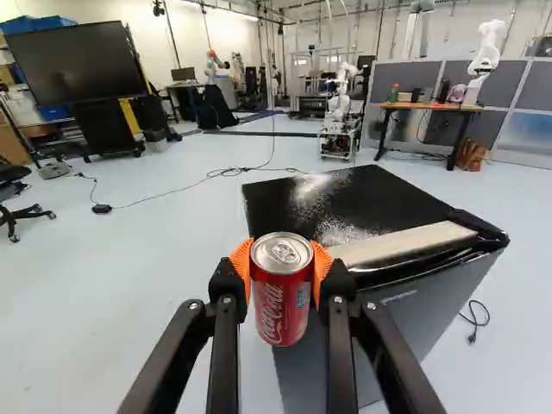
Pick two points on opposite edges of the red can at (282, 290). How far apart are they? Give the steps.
True size ≈ 11.0 cm
Edge pixels: (282, 232), (282, 346)
Size in the image = 346 - 232 = 114 px
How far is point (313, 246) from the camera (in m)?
0.19
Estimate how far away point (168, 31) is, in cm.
525.2
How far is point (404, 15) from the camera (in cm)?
596.8
